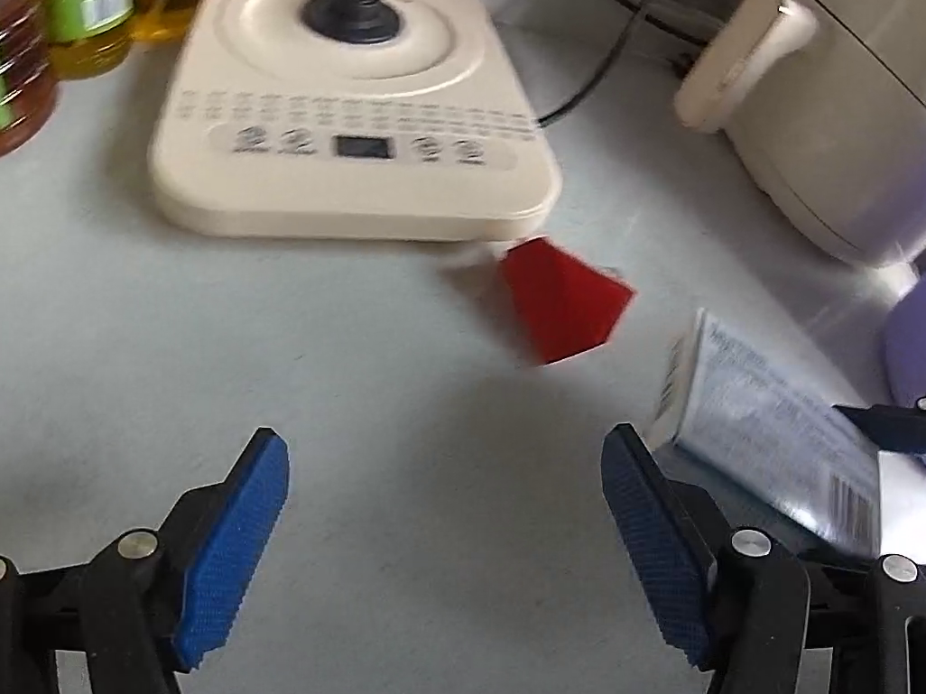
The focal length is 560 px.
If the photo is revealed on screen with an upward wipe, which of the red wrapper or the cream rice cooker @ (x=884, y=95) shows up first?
the red wrapper
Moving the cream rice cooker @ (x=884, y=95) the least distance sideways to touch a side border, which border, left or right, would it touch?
right
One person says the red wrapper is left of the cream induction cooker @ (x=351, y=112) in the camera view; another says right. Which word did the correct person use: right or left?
right
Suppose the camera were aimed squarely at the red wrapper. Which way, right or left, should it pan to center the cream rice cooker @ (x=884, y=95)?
right
